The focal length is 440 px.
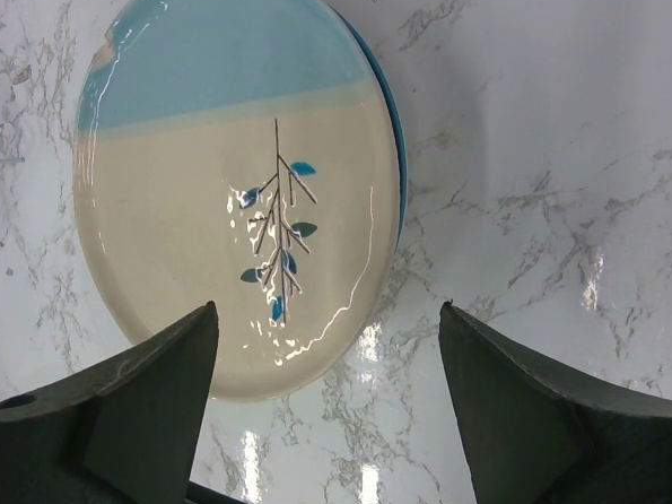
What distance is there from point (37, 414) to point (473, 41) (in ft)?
0.671

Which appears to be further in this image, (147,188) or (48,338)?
(48,338)

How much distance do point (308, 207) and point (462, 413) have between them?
0.340ft

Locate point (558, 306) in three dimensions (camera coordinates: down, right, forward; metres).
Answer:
(0.024, 0.099, 0.197)

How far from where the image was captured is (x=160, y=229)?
239mm

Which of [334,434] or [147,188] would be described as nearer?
[147,188]

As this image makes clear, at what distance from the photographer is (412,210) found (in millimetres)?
219

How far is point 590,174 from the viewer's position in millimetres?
183

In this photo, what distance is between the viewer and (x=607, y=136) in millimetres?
179

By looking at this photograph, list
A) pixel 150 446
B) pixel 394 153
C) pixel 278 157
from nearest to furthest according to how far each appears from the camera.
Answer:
pixel 150 446 < pixel 394 153 < pixel 278 157

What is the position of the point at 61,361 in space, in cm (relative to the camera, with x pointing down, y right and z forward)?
(9.3, -23.4, 37.1)

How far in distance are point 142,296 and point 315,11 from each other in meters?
0.178

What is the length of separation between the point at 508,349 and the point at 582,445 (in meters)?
0.038

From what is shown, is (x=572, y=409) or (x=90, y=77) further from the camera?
(x=90, y=77)

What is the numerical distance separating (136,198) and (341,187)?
13.1cm

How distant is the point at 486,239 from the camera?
8.10 inches

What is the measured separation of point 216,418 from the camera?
301 mm

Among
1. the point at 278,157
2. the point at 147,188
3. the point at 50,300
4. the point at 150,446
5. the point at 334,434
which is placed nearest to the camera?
the point at 150,446

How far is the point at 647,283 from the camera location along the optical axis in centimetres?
18.1

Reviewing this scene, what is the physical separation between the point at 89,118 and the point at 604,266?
27.4cm

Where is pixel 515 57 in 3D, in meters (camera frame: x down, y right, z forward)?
(-0.083, 0.077, 0.189)

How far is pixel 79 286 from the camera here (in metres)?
0.344

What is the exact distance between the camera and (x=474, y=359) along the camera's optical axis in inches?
4.39
